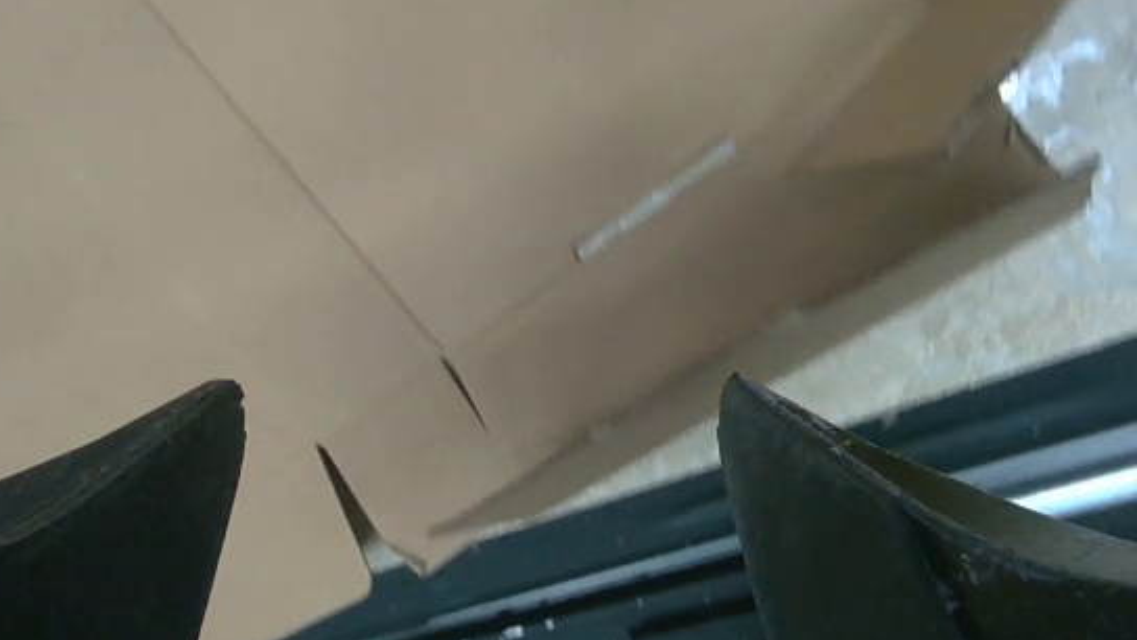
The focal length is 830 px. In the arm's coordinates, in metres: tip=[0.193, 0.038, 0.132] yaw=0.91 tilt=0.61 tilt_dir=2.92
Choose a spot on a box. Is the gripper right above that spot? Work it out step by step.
Box: at (448, 113)
Going straight down, the gripper lands at: (590, 228)
Gap right in the image ≈ -0.044 m
Gap up in the image ≈ 0.034 m
Image right, in the arm's axes = (cos(yaw), sin(yaw)) = (cos(0.91), sin(0.91)) = (0.614, 0.790)
Image up, in the arm's axes = (-sin(yaw), cos(yaw)) = (-0.790, 0.614)
Move = gap right × image right + gap up × image up = -0.044 × (0.614, 0.790) + 0.034 × (-0.790, 0.614) = (-0.054, -0.014) m
Goal = tip + move = (0.193, 0.038) + (-0.054, -0.014) = (0.139, 0.024) m
Length of the move = √((-0.054)² + (-0.014)²) = 0.056 m
Lined up (within 0.02 m)? 0.056 ≥ 0.02, so no
